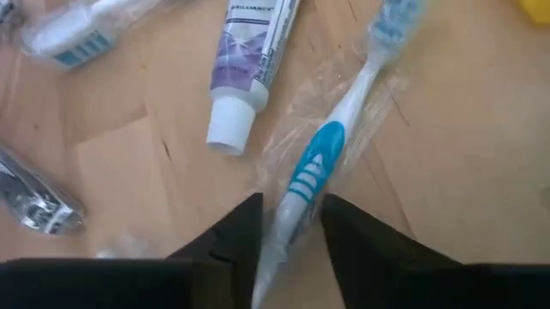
Pixel [375, 244] and the wrapped toothbrush at [331, 159] differ in depth, and the closer of them is pixel [375, 244].
The Euclidean distance from the wrapped toothbrush at [331, 159] to pixel [539, 159] measures 2.8 inches.
Pixel [361, 249] and pixel [176, 223] are 2.9 inches apart.
